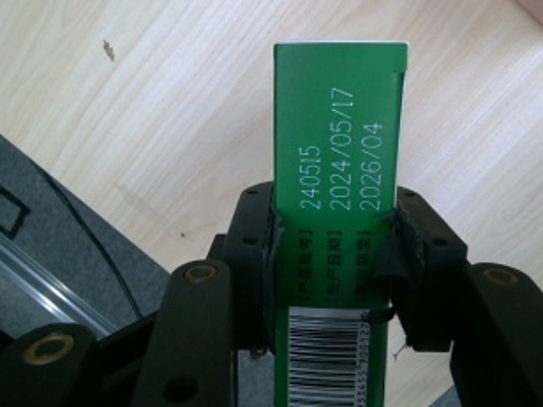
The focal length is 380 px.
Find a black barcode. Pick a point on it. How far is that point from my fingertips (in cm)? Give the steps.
Where the fingertips would meet: at (326, 221), depth ~ 11.4 cm
Black barcode: at (328, 332), depth ~ 9.4 cm
Ahead = object depth - fingertip depth = 9.4 - 11.4 = -2.0 cm
Right of the fingertips ~ -0.1 cm
Down from the fingertips ~ 2.6 cm
Distance = sqrt(ahead**2 + right**2 + down**2) = sqrt((-2.0)**2 + (-0.1)**2 + 2.6**2) = 3.3 cm
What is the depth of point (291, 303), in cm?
9.5
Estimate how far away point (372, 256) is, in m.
0.092
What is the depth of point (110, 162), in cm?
30.7
